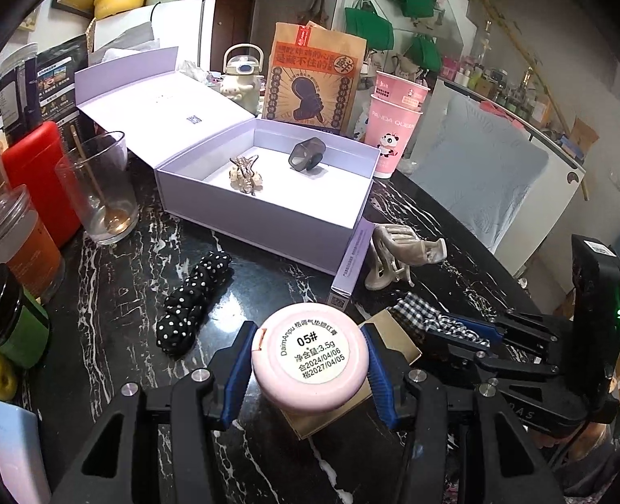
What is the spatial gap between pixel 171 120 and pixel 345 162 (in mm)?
276

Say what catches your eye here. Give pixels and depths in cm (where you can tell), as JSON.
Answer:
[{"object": "polka-dot scrunchie", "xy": [196, 301], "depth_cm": 17.7}, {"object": "brown paper bag", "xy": [316, 79], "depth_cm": 34.7}, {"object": "drinking glass", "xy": [101, 188]}, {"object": "open lilac box", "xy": [267, 216], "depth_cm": 22.0}, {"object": "slim purple carton", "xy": [350, 265], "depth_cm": 18.2}, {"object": "smoky grey clip", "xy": [305, 153], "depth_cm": 34.2}]

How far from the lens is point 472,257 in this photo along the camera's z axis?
0.990 ft

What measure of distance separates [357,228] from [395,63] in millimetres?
2553

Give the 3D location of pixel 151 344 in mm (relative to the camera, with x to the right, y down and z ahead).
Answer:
(-128, 73, 160)

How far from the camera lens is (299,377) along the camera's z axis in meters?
0.08

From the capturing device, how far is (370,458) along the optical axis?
126 mm

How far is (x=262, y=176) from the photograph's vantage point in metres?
0.34

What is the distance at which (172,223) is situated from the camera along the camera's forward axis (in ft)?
0.84

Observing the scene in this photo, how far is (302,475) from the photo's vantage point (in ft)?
0.38

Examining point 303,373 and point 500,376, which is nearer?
point 303,373

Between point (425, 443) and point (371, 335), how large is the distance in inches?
2.36

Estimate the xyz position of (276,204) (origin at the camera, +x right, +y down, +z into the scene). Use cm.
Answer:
(-2.9, -4.1, 20.8)

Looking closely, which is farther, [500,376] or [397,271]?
[397,271]

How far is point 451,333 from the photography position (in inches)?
6.57

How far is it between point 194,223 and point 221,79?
0.74m

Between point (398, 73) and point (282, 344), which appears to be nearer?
point (282, 344)

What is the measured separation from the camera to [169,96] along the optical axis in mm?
294
